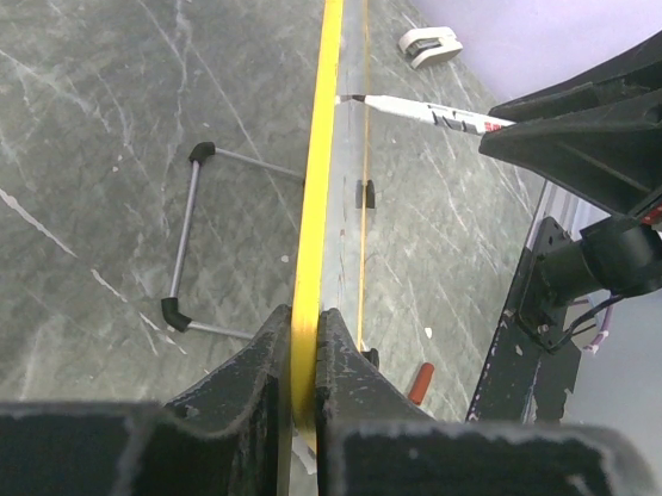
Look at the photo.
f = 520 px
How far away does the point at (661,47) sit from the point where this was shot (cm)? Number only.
21.5
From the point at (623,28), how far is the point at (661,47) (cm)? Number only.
56.0
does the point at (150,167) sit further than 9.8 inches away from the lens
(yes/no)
Yes.
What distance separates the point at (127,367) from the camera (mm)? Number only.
319
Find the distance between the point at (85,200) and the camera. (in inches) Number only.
13.6
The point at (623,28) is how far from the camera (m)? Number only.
0.675
